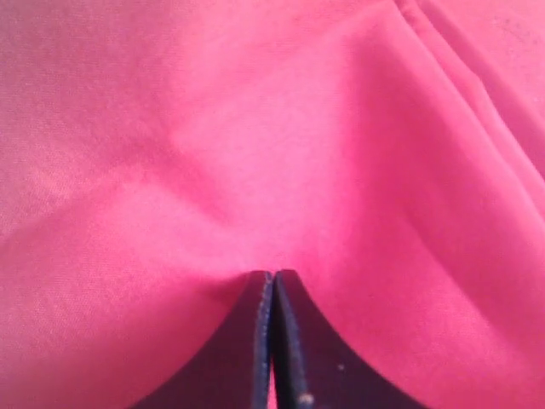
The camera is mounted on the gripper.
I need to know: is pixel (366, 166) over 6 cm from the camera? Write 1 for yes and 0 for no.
1
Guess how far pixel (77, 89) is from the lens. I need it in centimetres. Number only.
11.8
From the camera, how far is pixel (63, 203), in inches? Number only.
4.6
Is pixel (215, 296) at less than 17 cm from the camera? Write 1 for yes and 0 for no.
1
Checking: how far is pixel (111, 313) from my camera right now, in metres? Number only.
0.117
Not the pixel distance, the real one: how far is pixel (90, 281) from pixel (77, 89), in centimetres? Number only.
5.3
